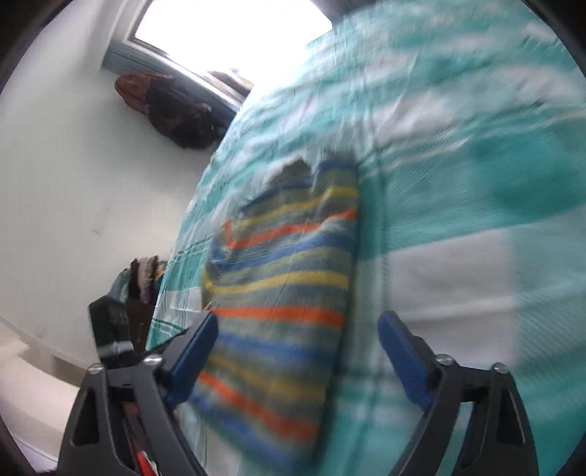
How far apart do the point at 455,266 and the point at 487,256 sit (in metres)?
0.02

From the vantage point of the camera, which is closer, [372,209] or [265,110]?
[372,209]

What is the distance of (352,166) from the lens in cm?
14.4

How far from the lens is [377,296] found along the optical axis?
9.7 cm

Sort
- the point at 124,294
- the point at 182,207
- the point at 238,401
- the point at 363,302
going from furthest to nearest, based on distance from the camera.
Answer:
the point at 182,207, the point at 124,294, the point at 238,401, the point at 363,302

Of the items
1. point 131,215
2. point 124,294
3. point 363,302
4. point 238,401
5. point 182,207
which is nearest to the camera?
point 363,302

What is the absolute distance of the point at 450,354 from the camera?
0.06m

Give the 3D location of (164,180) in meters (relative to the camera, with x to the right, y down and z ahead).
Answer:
(-1.225, -0.653, 1.767)

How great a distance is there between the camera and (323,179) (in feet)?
0.53

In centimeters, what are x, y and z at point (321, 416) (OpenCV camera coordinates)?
(1.2, 7.9, 8.6)

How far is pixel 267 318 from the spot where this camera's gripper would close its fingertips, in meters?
0.02

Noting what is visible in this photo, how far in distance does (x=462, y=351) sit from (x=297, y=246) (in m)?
0.12

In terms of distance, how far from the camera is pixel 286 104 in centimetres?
33.4

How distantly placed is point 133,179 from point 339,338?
84.67 inches

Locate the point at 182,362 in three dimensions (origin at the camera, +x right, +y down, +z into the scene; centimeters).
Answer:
(-4.0, 3.9, 6.5)

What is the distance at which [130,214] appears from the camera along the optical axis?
1506 millimetres

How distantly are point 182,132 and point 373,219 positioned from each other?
7.630ft

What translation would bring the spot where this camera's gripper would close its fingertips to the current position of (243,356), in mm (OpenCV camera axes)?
(-37, 36, 12)

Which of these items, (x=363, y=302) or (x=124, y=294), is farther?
(x=124, y=294)

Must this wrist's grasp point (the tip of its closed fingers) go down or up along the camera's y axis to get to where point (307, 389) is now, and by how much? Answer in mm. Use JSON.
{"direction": "down", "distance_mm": 33}

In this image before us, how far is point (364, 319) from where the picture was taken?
9.7 centimetres

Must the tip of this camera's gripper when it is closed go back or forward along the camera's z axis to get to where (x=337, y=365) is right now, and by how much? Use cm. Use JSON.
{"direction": "back", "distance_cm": 3.3}

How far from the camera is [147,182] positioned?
5.374 feet

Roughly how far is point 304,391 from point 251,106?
0.72 m

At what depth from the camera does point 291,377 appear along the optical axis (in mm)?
108

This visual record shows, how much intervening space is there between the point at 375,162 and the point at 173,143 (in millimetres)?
2373

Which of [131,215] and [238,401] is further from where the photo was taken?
[131,215]
